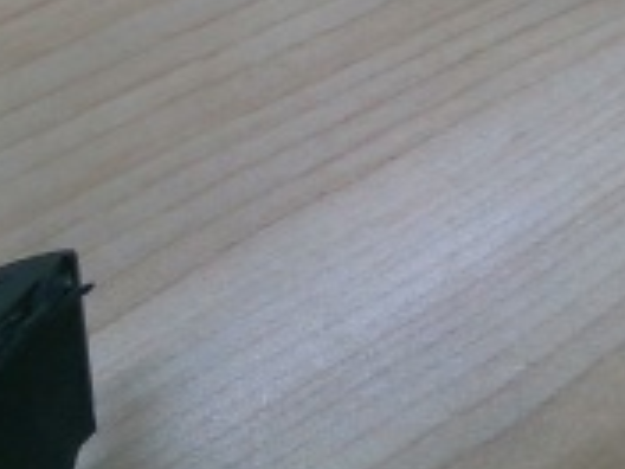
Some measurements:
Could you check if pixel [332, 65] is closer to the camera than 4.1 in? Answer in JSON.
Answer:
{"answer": false}
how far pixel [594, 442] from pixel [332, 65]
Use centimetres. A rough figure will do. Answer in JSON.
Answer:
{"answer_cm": 8}
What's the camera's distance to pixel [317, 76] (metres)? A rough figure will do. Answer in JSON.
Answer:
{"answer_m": 0.15}
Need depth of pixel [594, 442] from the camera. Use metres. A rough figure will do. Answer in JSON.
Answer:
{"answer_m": 0.12}
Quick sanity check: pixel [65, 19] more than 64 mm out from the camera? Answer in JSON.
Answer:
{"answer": true}
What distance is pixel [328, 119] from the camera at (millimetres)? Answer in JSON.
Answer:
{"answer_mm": 143}
